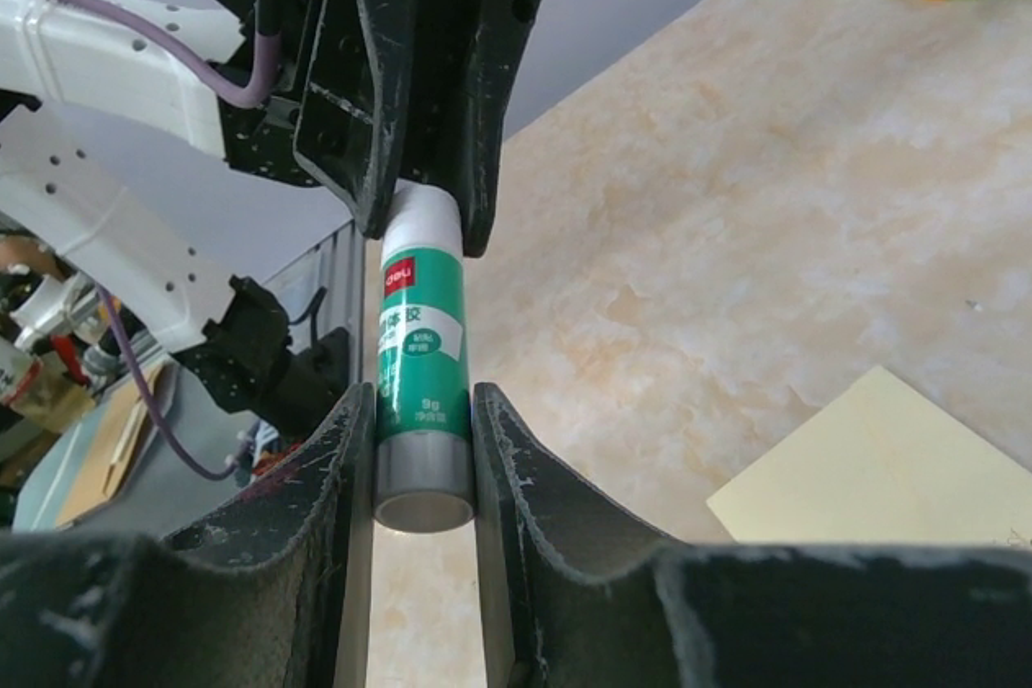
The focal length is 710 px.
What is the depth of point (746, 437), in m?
0.37
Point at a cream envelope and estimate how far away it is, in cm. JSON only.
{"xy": [883, 474], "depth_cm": 31.7}
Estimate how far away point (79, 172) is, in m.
0.46
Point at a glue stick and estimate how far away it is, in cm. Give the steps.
Position in the image: (421, 365)
Edges: (380, 357), (466, 357)
Size in the image = 466 - 380 = 86 px
Real size ≈ 1.7 cm
Depth = focal length × real size / size in the image = 710 × 1.7 / 86 = 14.0 cm
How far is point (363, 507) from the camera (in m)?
0.08
